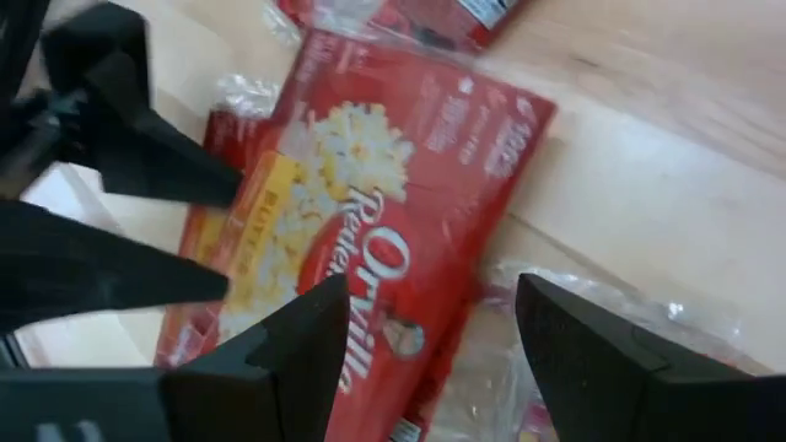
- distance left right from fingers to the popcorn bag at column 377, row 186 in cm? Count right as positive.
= -1.6
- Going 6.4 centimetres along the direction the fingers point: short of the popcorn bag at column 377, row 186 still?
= nope
